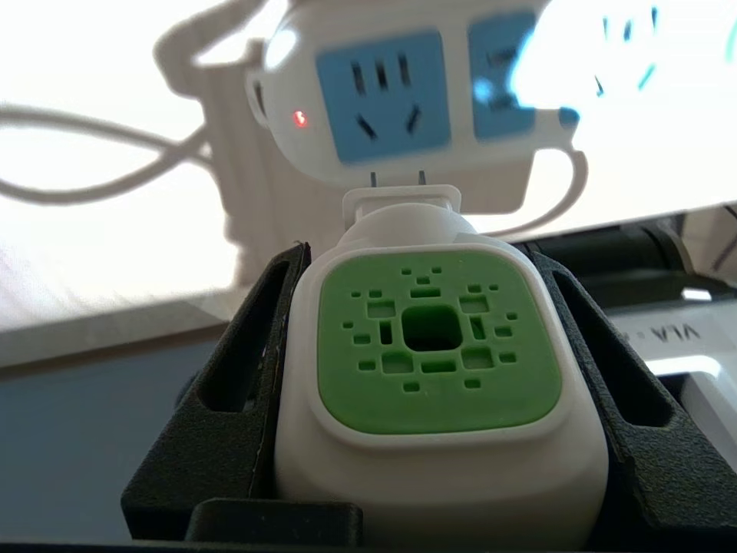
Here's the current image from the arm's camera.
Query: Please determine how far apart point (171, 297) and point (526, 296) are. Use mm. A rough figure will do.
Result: 187
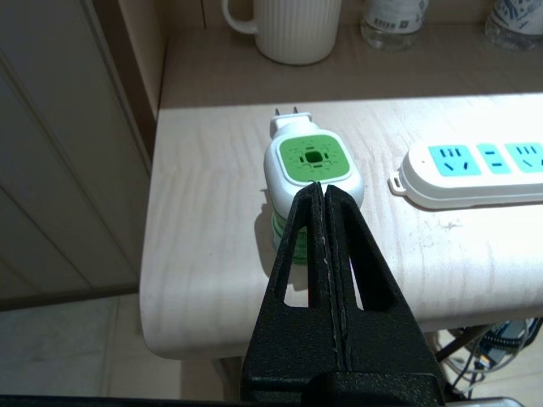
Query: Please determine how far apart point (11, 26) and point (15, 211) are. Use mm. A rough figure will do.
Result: 390
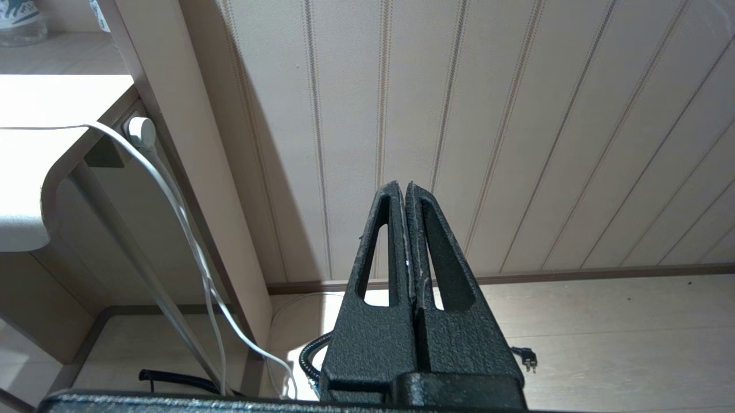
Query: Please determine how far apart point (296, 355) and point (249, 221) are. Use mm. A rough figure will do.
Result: 358
